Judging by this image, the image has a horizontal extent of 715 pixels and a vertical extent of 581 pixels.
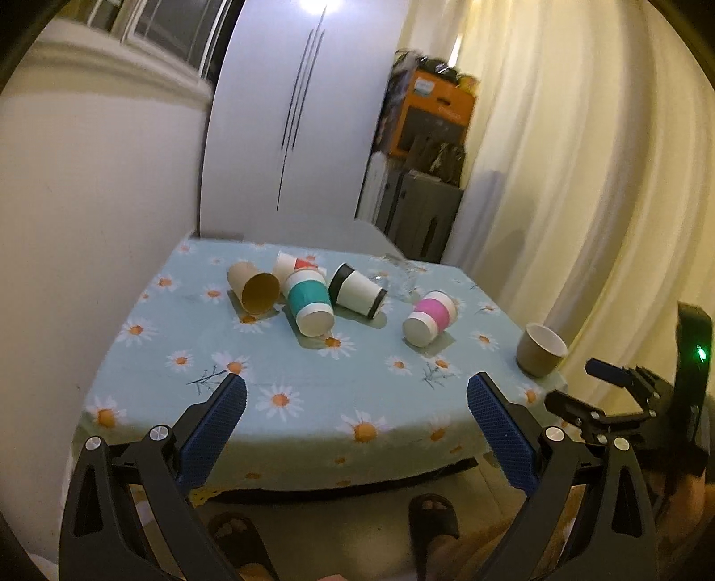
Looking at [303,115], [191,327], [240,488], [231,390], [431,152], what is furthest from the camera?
[303,115]

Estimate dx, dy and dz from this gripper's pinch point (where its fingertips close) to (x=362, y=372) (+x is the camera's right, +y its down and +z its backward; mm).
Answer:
(5, 66, -240)

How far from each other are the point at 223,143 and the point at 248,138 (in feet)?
0.500

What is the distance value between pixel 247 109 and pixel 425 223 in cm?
121.2

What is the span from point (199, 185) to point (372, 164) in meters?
1.111

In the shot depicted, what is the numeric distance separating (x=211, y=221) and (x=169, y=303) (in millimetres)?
1396

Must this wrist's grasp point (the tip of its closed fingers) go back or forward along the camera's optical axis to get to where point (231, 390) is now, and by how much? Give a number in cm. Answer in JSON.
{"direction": "back", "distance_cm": 3.4}

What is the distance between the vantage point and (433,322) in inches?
16.79

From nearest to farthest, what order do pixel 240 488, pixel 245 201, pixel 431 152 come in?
pixel 240 488
pixel 431 152
pixel 245 201

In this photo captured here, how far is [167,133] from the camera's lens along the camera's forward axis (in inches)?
31.04

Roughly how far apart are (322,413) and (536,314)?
1.023 m

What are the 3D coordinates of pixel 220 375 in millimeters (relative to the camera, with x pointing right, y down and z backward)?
(-172, 93, -302)

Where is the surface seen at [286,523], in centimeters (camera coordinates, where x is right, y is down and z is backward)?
(-16.3, 50.4, -45.5)

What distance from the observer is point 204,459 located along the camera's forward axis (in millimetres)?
71

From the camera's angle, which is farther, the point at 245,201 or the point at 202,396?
the point at 245,201

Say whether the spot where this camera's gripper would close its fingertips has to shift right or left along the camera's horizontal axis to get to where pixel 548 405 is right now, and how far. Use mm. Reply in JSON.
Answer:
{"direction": "right", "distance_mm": 147}

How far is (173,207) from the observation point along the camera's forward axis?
109.0cm

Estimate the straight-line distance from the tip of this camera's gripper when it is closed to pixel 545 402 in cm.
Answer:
15.8

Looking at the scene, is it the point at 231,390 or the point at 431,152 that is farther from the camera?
the point at 431,152

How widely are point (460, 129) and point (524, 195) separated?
2.010 feet

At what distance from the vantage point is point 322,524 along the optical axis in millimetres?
474

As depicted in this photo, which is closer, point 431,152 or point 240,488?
point 240,488

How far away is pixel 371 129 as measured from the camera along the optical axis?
146.8 centimetres

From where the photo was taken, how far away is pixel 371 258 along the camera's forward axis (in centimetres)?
72.7

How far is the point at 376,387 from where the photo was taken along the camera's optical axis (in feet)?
1.151

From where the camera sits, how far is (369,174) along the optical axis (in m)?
1.613

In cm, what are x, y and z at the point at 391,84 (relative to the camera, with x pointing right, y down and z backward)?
(20.0, -132.3, -131.1)
